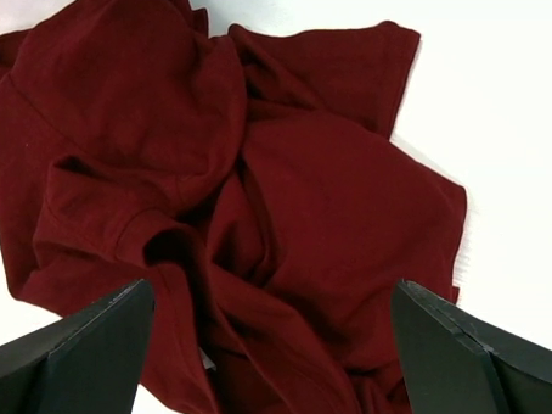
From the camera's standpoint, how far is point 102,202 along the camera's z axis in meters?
0.260

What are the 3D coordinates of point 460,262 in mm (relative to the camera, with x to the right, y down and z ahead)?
(119, 36, 310)

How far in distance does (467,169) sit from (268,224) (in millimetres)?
139

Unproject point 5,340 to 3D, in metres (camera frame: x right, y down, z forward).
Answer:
(-0.197, 0.097, 0.341)

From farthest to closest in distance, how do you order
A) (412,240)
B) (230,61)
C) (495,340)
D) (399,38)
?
(399,38) > (230,61) > (412,240) > (495,340)

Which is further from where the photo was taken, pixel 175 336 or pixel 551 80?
pixel 551 80

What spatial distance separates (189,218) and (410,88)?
0.173 m

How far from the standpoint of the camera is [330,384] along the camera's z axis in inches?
9.97

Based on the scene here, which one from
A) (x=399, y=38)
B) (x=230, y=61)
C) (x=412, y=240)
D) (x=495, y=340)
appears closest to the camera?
(x=495, y=340)

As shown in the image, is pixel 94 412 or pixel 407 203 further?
pixel 407 203

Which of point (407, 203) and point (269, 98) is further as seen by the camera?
point (269, 98)

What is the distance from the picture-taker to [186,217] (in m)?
0.291

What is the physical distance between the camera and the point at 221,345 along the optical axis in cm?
30.4

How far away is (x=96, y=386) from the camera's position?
102mm

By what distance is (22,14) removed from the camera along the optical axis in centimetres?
37.4

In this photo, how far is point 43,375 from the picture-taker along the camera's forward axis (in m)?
0.080

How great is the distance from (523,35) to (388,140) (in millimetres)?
120

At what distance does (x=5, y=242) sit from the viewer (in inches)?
11.71

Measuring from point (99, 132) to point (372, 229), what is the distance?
0.567 feet

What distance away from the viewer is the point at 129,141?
29.4cm

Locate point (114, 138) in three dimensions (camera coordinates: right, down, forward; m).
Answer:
(-0.098, -0.042, 0.292)

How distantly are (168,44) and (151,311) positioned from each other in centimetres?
20.3

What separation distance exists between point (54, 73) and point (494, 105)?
0.930 feet
